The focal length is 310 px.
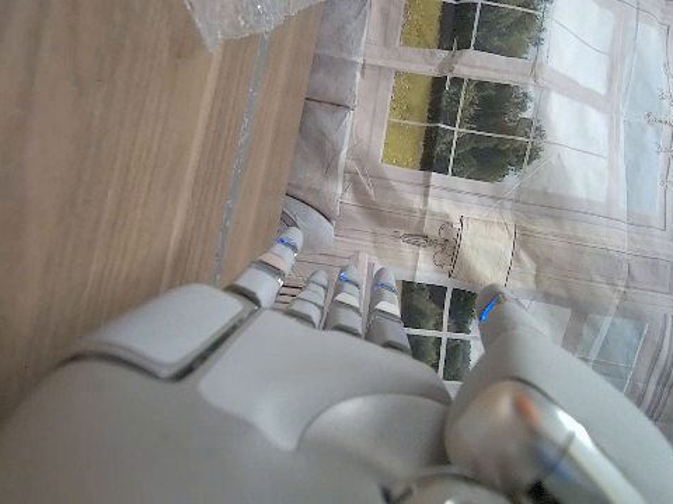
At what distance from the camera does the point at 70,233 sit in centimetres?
12.3

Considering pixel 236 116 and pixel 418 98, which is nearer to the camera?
pixel 236 116

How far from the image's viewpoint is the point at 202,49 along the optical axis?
0.624ft

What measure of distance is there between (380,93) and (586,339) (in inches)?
22.72

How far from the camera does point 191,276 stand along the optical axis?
23.4cm

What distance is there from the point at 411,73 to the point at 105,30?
0.528 meters

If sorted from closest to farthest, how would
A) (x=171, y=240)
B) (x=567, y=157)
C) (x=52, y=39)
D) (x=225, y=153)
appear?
(x=52, y=39), (x=171, y=240), (x=225, y=153), (x=567, y=157)

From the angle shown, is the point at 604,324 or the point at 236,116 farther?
the point at 604,324

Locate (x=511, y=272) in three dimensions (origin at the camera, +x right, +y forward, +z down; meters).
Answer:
(0.330, 0.560, 0.036)

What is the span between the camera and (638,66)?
56.6 centimetres

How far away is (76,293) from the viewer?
131 mm

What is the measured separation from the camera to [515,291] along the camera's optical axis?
0.565 meters

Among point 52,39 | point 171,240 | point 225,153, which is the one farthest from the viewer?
point 225,153

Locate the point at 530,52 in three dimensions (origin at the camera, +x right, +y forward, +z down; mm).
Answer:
(333, 517, -314)

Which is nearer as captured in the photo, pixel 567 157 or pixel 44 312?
pixel 44 312

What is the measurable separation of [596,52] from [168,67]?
736 millimetres

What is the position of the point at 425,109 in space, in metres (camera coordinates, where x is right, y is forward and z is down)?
(0.160, 0.550, -0.233)

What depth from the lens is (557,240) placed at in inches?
21.18

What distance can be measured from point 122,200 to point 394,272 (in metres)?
0.476

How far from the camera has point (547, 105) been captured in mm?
519

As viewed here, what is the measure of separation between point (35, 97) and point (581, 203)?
2.229ft

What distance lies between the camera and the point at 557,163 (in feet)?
1.721

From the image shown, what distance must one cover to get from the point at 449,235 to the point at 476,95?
0.228 meters
